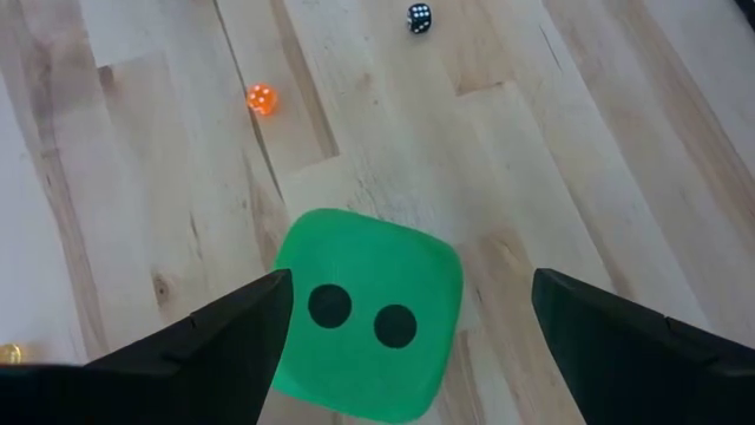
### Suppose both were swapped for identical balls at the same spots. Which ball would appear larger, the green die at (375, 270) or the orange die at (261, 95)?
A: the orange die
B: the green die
B

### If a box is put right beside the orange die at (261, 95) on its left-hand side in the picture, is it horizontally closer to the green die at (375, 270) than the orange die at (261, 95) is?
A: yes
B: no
B

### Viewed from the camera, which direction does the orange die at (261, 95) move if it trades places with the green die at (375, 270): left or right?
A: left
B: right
B

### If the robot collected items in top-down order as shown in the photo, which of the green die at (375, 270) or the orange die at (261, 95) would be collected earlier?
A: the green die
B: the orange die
B

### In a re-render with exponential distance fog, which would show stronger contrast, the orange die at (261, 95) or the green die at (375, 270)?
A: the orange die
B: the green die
B

